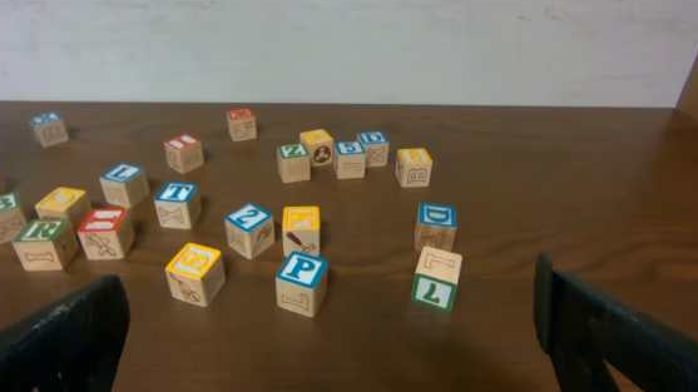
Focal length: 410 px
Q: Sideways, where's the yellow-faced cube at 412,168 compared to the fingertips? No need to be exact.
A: Estimate: 9 centimetres right.
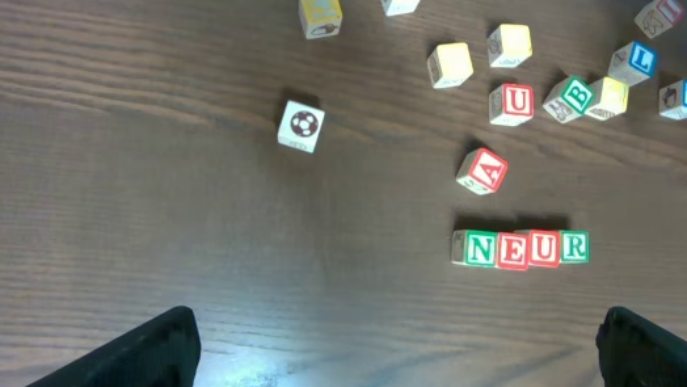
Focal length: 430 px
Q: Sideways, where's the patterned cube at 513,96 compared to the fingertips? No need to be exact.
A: Estimate: 11 centimetres right.
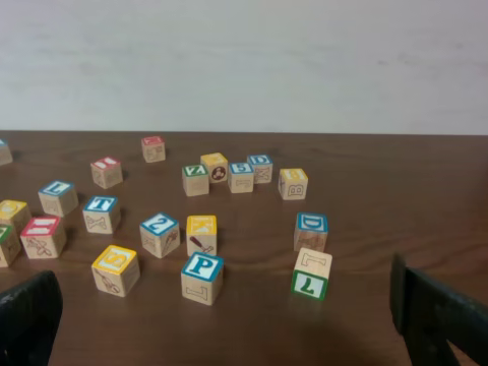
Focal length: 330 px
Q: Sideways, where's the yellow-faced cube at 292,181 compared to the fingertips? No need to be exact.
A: Estimate: 9 centimetres right.
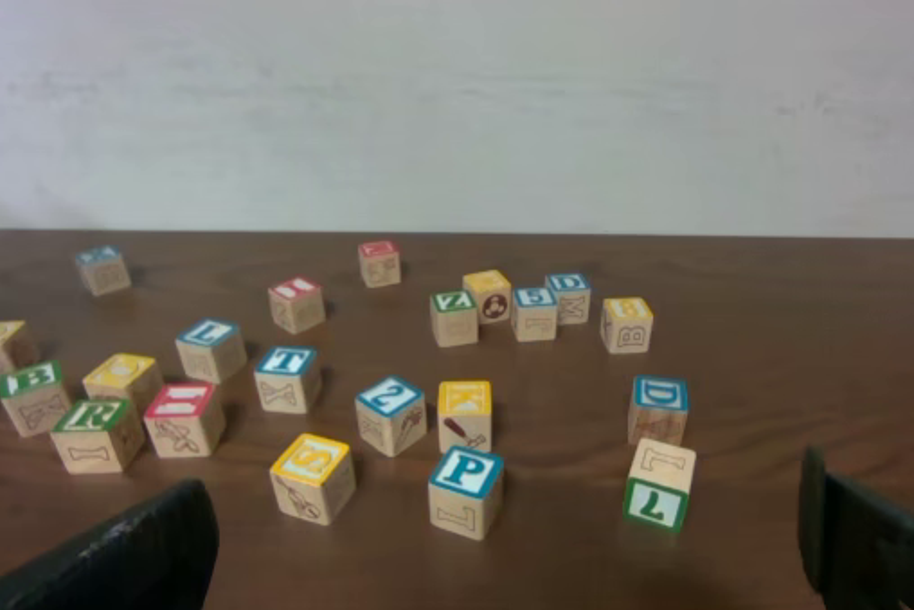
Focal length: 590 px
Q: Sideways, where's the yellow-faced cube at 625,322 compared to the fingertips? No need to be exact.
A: Estimate: 9 centimetres right.
